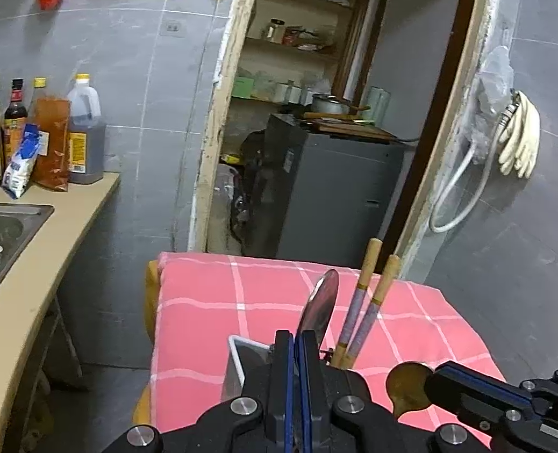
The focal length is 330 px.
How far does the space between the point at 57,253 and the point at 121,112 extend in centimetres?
41.8

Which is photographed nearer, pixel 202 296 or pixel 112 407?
pixel 202 296

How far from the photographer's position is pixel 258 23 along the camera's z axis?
1804mm

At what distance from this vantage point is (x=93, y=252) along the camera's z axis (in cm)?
83.8

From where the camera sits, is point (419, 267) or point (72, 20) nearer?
point (72, 20)

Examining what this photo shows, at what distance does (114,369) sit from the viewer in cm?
104.9

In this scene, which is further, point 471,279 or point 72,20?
point 471,279

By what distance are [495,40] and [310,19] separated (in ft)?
4.584

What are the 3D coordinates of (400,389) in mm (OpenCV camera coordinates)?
(60, 80, 141)

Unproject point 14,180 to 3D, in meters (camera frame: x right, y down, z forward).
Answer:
(-0.576, -0.115, 0.544)

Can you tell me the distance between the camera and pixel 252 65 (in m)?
1.919

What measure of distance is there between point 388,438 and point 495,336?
0.992m

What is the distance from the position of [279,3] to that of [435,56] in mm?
1107

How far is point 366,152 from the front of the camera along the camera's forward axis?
1299 millimetres

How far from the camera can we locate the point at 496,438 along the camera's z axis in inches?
3.46

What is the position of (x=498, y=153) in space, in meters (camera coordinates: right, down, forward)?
(0.613, -0.222, 0.769)

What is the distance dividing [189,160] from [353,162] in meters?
0.726

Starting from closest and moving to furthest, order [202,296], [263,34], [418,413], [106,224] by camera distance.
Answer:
[418,413]
[202,296]
[106,224]
[263,34]

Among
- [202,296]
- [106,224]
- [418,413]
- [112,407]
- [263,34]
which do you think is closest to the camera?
[418,413]

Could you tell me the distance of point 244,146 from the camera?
1789 mm

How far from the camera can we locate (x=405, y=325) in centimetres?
46.2

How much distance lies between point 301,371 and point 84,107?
0.744 metres

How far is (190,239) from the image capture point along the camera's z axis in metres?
0.908
